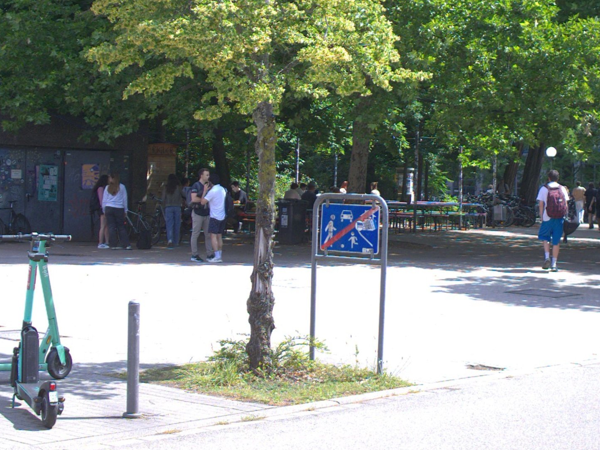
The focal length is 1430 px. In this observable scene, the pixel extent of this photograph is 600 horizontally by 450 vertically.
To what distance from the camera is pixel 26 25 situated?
3144 cm

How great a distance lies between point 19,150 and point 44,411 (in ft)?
79.8

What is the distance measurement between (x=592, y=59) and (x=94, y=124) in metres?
12.6

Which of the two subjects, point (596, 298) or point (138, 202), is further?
point (138, 202)

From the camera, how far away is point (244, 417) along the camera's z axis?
33.8 feet

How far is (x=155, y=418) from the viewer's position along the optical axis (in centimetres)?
1008

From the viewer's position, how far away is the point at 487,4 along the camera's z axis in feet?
87.5

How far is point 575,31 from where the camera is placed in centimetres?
2705

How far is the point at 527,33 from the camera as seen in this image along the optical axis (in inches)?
1113

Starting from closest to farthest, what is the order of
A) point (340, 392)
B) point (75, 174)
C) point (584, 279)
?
1. point (340, 392)
2. point (584, 279)
3. point (75, 174)

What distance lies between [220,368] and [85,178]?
22331 mm

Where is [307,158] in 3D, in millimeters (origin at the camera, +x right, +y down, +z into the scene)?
(245, -2248, 48643)

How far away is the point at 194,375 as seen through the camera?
12066 millimetres

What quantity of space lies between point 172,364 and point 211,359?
54 cm

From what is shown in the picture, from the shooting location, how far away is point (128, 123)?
31143mm

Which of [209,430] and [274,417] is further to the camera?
[274,417]

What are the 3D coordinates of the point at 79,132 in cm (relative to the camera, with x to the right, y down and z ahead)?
(-533, -223, 3444)

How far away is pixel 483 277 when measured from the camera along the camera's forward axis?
24.6 meters

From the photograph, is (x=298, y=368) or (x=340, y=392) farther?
(x=298, y=368)

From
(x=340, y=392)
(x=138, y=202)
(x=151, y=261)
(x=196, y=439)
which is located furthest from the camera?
(x=138, y=202)

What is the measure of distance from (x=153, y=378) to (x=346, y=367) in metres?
2.04

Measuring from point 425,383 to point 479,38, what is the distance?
52.3 feet

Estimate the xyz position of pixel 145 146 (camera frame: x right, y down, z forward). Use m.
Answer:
(-3.92, -1.98, 36.20)
